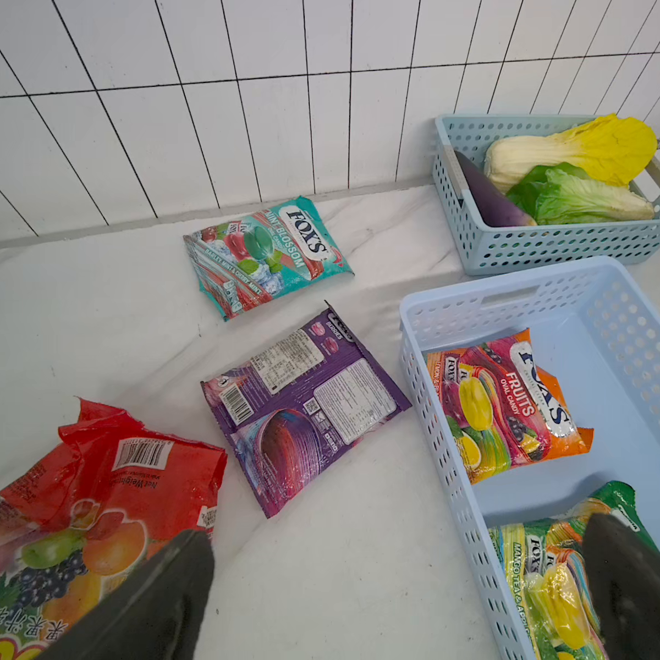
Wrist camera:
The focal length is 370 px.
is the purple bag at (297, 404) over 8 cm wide Yep
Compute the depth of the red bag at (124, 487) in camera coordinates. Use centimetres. Its depth is about 26.6 cm.
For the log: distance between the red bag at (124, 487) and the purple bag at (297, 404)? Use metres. That's roughly 0.137 m.
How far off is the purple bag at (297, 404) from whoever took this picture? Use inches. Looks like 13.3 in.
